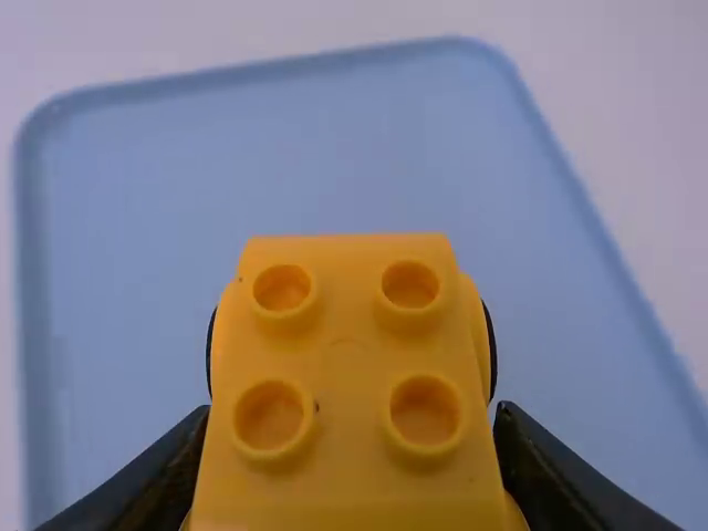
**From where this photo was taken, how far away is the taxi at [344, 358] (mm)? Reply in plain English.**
The scene depth at the taxi at [344, 358] is 70 mm.

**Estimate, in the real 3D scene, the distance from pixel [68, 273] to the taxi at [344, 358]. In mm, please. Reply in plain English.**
The actual distance between pixel [68, 273] and the taxi at [344, 358] is close to 186 mm.

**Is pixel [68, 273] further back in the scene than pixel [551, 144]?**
No.

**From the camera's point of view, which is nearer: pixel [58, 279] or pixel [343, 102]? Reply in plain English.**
Comparing pixel [58, 279] with pixel [343, 102], the nearer to the camera is pixel [58, 279].

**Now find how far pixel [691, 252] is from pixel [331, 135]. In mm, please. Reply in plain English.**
As the crow flies, pixel [331, 135] to pixel [691, 252] is 207 mm.

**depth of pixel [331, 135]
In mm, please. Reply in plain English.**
The estimated depth of pixel [331, 135] from the camera is 242 mm.

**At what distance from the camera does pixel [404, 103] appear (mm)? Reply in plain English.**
In this image, the depth of pixel [404, 103] is roughly 255 mm.

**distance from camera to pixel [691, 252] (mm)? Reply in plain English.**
Relative to the camera, pixel [691, 252] sits at a depth of 233 mm.

